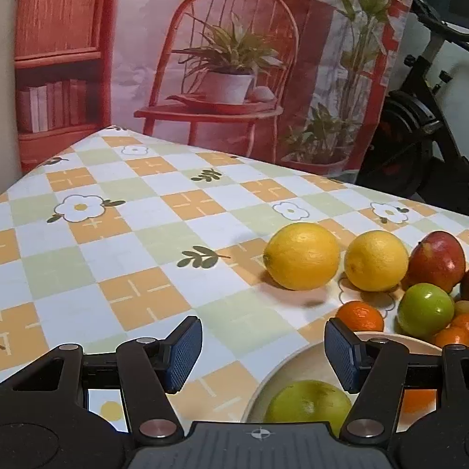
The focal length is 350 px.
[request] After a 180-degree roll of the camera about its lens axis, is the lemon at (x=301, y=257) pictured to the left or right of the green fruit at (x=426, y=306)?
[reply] Right.
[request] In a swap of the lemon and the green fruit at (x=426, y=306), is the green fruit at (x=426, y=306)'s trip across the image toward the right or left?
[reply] Left.
